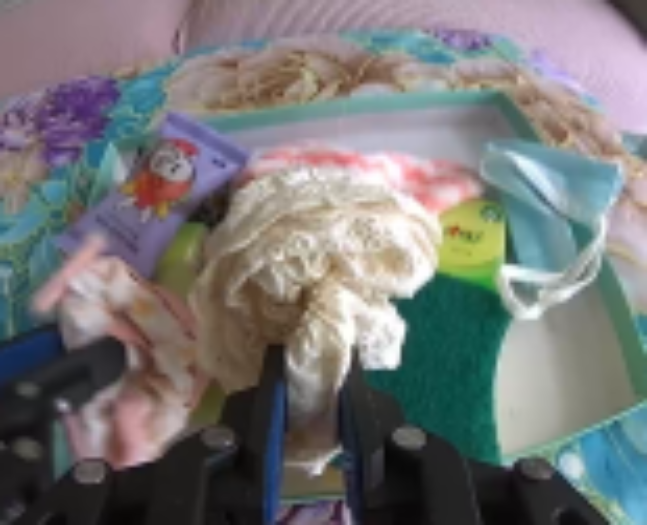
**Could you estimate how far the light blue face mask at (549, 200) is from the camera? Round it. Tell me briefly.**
It's 20 cm away.

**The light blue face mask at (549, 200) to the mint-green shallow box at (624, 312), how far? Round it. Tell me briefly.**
I get 7 cm.

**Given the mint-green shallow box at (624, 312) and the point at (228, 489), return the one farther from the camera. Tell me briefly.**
The farther one is the mint-green shallow box at (624, 312).

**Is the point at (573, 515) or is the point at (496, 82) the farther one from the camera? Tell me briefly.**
The point at (496, 82), by depth.

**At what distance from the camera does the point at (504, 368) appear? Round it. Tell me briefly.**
Close to 20 cm.

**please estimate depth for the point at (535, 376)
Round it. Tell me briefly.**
Roughly 19 cm.

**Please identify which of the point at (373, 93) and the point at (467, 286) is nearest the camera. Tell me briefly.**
The point at (467, 286) sits closer.

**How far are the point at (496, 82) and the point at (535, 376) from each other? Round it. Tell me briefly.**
27 cm

